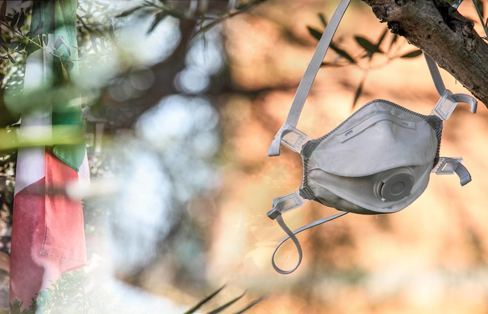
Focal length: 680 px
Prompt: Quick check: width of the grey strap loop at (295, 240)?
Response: I'd say 42 millimetres.

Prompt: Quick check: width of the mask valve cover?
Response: I'd say 35 millimetres.

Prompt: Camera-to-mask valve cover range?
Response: I'd estimate 572 millimetres.

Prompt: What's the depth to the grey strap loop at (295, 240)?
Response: Close to 614 millimetres.

